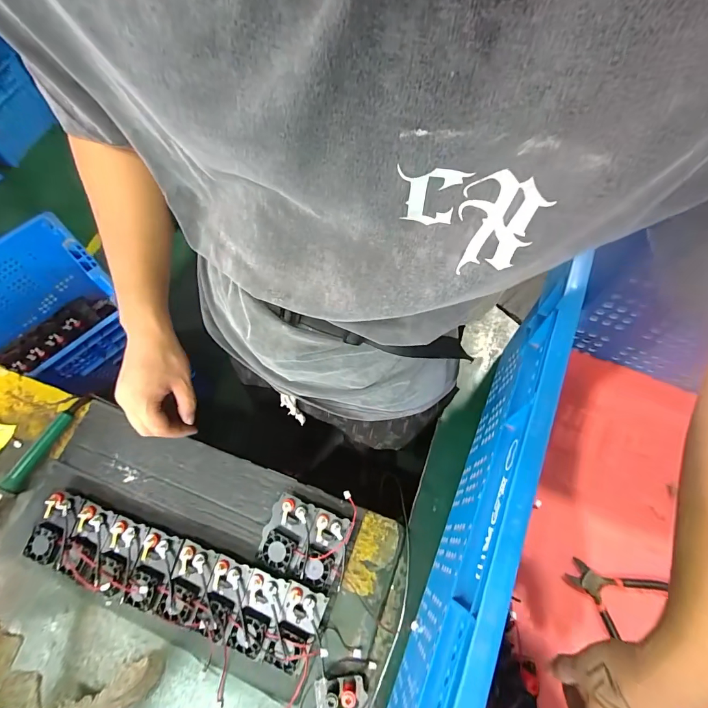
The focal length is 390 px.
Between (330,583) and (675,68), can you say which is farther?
(330,583)

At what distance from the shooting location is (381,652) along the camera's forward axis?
0.458 metres

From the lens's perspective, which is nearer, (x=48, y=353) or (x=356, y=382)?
(x=356, y=382)

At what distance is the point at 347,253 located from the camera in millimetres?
292

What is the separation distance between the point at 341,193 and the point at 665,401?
20.98 inches

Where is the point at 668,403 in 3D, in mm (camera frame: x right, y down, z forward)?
(416, 65, 512)

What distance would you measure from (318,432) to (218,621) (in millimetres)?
767

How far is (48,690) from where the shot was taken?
0.445m

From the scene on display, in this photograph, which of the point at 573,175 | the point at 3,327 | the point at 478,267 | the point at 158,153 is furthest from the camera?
the point at 3,327

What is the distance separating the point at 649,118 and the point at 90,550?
0.664 m

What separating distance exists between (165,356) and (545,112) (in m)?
0.416

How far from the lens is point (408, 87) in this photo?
161 millimetres

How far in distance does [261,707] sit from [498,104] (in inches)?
23.63

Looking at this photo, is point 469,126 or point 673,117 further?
point 469,126

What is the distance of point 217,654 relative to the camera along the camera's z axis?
1.531ft

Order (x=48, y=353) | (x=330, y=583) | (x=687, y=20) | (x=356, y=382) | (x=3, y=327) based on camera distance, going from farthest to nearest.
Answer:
1. (x=3, y=327)
2. (x=48, y=353)
3. (x=330, y=583)
4. (x=356, y=382)
5. (x=687, y=20)

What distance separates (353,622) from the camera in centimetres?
47.1

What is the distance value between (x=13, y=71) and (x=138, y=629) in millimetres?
2261

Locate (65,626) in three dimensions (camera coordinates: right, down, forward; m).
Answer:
(-0.360, 0.340, 0.483)

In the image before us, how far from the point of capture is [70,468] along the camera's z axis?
22.01 inches

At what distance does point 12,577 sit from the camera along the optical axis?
19.73 inches

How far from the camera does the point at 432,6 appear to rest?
0.137 m

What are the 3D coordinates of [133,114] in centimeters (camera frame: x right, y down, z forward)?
(-16.7, -18.2, 29.4)
